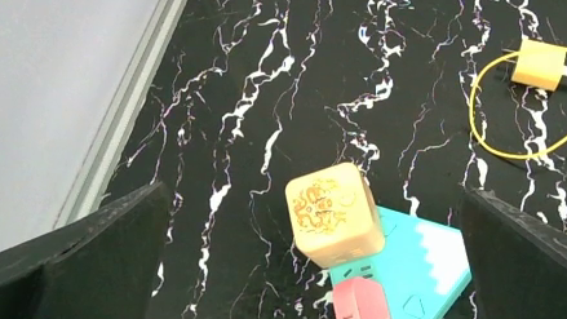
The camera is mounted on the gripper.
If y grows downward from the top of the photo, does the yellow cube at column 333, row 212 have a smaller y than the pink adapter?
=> yes
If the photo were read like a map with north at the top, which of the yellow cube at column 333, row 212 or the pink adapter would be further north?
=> the yellow cube
